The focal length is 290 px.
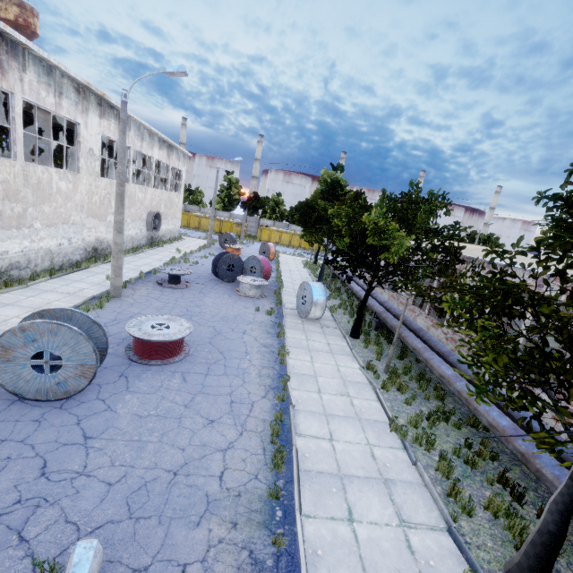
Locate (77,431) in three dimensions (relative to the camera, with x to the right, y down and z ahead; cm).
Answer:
(-453, 315, 621)

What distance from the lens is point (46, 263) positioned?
1495cm

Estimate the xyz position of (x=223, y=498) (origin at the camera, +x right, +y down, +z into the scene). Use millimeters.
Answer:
(-1190, 3993, 5402)

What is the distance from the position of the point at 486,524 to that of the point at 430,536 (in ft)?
4.85

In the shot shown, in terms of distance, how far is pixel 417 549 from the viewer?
5160 mm

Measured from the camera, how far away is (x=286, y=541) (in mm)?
4891

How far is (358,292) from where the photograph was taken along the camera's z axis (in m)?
19.8

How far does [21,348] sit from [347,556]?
7.77m

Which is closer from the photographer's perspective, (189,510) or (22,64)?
(189,510)

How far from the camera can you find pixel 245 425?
7301mm

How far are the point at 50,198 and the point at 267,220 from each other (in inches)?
1712

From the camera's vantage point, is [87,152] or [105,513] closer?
[105,513]

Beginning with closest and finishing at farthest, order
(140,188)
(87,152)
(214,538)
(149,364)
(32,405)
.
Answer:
(214,538) < (32,405) < (149,364) < (87,152) < (140,188)

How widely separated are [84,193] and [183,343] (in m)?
12.8

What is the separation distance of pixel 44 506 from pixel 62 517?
1.35 feet

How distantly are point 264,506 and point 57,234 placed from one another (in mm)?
17036

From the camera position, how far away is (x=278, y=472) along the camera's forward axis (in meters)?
6.14

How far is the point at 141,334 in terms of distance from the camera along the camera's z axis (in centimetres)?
902

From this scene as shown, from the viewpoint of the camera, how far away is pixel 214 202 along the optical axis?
31.9 meters

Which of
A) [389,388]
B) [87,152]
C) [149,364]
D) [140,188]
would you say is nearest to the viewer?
[149,364]

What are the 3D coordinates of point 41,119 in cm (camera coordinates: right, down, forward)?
(-2495, -1701, 2919)

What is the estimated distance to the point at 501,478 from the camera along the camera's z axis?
23.1 feet

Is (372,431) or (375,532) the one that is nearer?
(375,532)
